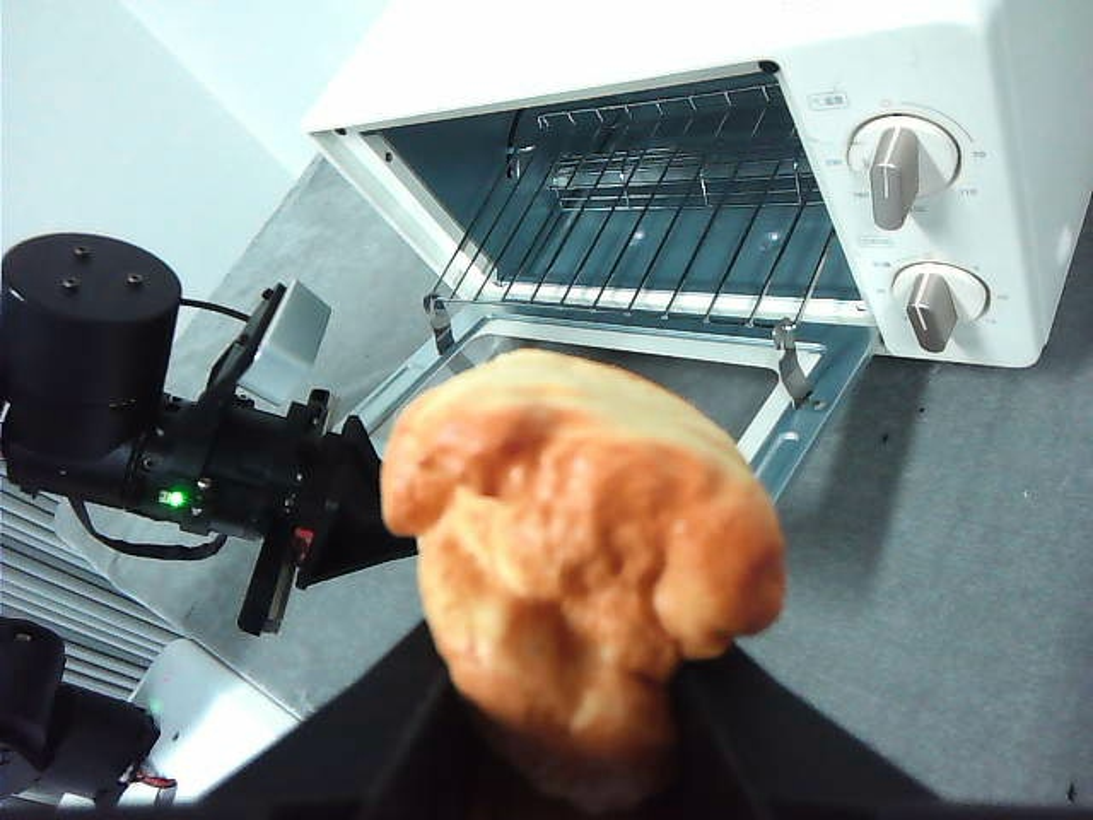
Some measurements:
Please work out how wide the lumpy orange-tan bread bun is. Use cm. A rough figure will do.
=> 4 centimeters
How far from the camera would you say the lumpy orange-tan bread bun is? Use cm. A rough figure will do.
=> 8 centimeters
